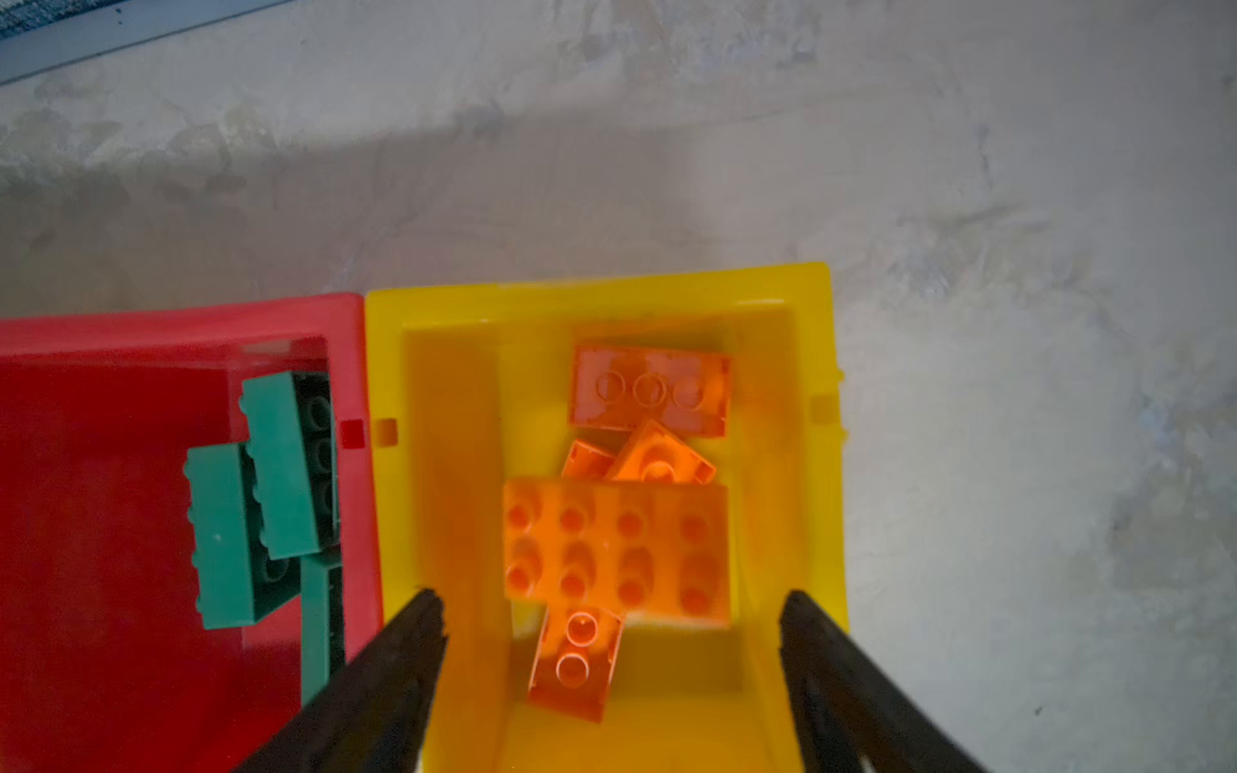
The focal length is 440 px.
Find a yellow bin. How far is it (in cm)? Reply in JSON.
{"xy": [440, 363], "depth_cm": 13.1}
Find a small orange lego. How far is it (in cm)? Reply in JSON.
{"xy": [582, 632], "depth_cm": 17.6}
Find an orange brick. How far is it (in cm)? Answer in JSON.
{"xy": [633, 384], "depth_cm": 17.0}
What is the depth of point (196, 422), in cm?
17.8
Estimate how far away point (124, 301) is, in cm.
19.6
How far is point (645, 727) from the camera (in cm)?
17.0
